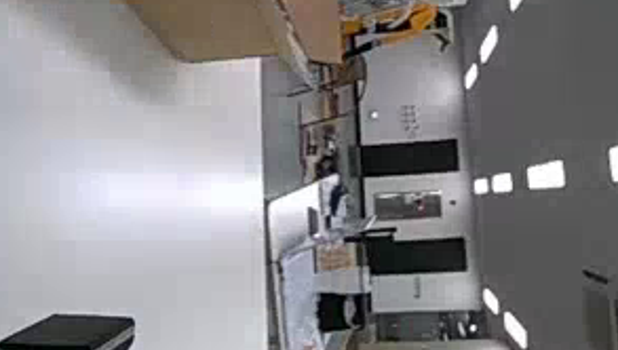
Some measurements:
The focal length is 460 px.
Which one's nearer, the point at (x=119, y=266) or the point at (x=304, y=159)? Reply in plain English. The nearer one is the point at (x=119, y=266).
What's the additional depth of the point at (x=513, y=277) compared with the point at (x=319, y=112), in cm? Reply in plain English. Just about 132cm.
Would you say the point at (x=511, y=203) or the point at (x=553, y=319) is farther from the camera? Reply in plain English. It's the point at (x=511, y=203).
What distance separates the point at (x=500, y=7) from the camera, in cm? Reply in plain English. Close to 643cm.
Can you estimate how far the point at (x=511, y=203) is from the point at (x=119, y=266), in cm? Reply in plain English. That's roughly 724cm.
